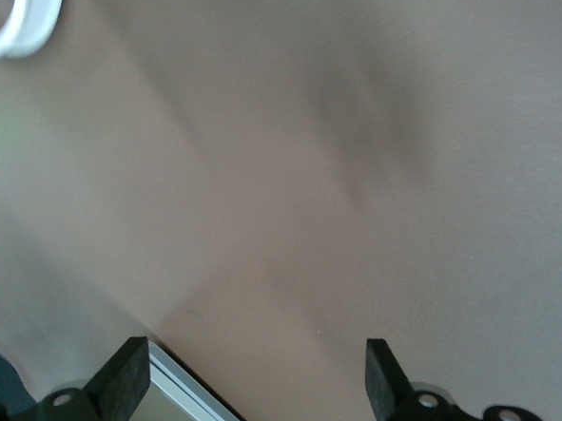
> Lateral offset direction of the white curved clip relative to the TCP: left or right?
Left
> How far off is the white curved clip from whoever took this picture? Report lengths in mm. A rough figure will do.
~240 mm
